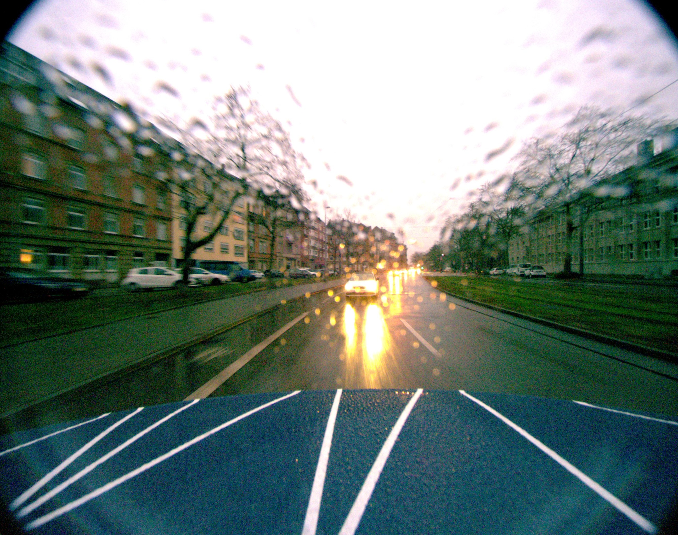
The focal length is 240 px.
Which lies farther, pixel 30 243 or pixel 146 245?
pixel 146 245

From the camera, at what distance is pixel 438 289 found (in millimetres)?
16365

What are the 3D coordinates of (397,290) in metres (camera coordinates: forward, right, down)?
(17.45, 4.17, 1.46)

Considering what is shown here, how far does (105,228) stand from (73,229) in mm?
2035

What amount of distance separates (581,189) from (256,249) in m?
44.0

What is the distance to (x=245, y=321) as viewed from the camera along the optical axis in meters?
8.00

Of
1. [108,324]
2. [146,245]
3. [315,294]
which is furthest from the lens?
[146,245]

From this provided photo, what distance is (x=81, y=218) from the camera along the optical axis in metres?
22.0

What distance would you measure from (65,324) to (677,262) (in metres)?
44.6

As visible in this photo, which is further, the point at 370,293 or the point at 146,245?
the point at 146,245

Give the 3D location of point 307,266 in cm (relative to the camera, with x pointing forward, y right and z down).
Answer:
(6322, -875, -108)

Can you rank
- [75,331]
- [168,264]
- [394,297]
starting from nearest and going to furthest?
[75,331]
[394,297]
[168,264]

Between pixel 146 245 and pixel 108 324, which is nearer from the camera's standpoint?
pixel 108 324

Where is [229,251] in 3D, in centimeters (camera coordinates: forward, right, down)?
(3663, -1711, -281)

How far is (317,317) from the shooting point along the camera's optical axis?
8.66 meters

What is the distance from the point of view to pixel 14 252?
1649 centimetres

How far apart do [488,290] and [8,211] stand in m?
31.8

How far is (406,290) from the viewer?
17.3 meters

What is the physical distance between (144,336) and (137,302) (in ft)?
17.9

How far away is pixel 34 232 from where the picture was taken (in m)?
17.4

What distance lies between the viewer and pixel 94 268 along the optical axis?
2102 cm

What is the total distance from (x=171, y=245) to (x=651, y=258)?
54.4 metres

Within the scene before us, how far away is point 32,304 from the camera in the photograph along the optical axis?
8.48 meters
